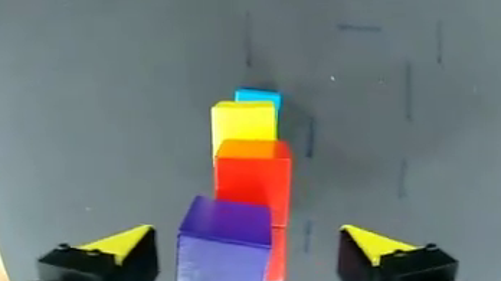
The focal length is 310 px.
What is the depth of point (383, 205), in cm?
24.2
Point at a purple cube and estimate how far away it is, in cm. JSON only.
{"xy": [225, 237], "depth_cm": 9.1}
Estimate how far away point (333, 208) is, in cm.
24.3
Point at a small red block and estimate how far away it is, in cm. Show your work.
Pixel: (251, 167)
Edges: (215, 181), (290, 184)
Size in pixels = √((290 - 215)² + (184 - 181)²) = 75 px
Real size ≈ 2.9 cm
Distance = focal length · real size / size in pixels = 310 · 2.9 / 75 = 12.0 cm
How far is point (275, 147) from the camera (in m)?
0.130
